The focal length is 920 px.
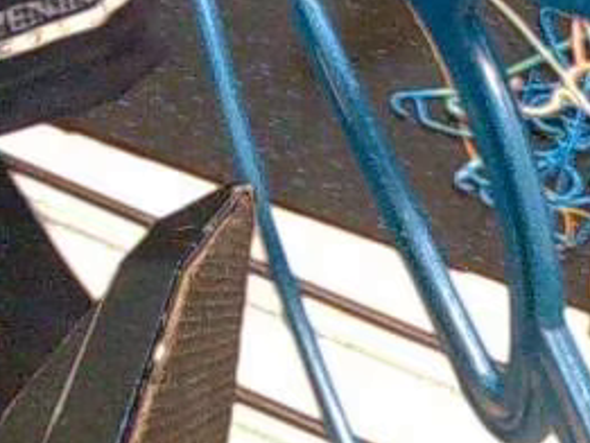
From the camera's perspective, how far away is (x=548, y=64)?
1.05 metres

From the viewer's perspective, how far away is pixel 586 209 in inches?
38.29

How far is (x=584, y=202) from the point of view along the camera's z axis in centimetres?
97.6

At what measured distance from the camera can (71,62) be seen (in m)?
0.35

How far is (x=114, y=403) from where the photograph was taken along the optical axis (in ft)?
0.26

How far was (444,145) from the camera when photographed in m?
1.01

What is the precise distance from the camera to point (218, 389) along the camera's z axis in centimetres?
9.7

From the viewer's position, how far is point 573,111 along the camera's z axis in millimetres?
1020
